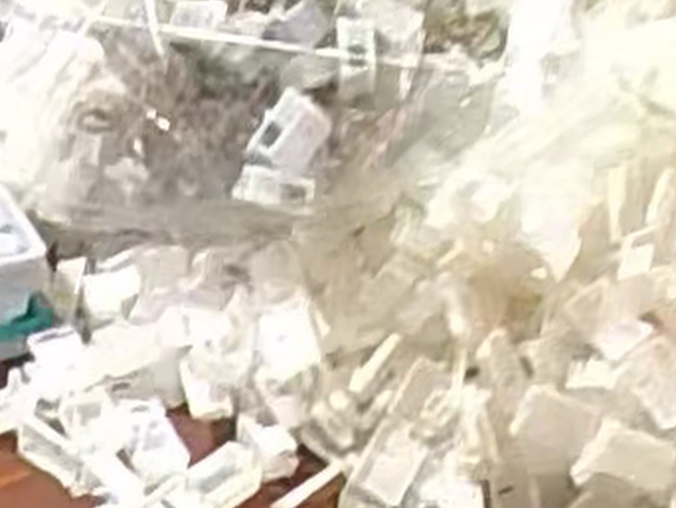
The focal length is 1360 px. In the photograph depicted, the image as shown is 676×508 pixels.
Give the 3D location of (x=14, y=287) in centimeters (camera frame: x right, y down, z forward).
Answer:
(-12.4, 1.3, 51.6)

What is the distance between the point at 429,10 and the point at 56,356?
8.39 inches

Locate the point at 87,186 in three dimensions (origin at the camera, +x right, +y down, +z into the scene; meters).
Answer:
(-0.105, -0.028, 0.566)

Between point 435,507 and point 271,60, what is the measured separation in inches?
7.31

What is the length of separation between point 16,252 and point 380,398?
5.89 inches

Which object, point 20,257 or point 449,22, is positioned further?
point 449,22

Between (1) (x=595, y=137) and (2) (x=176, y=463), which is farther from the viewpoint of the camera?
(1) (x=595, y=137)

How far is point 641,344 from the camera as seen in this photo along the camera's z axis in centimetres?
49.0

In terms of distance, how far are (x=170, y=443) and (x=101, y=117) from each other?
140 mm

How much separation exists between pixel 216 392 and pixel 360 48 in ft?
0.46

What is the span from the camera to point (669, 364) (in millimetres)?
488

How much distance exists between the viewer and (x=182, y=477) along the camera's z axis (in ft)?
1.60

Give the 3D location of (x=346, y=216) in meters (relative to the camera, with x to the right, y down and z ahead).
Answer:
(0.003, -0.014, 0.532)

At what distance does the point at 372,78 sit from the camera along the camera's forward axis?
54.1 centimetres

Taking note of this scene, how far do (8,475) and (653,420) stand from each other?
0.754 feet

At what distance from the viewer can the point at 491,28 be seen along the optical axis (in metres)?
0.57

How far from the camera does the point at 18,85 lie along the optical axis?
65.2 cm

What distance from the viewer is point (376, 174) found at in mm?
526

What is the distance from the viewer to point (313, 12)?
546mm

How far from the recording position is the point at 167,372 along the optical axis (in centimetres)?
52.4
